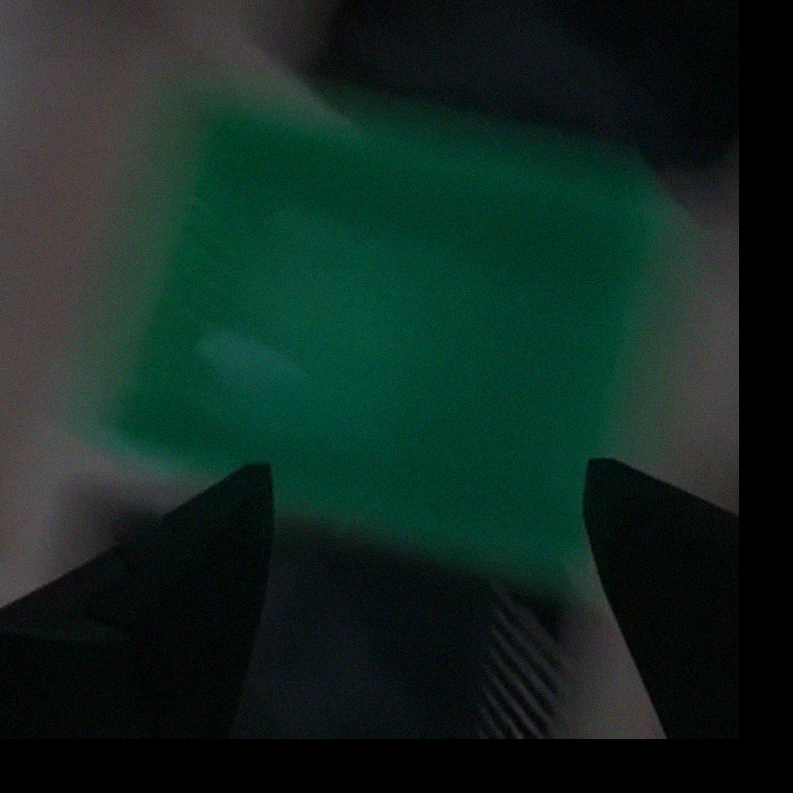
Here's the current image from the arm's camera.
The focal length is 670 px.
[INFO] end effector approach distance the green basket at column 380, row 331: 15 centimeters
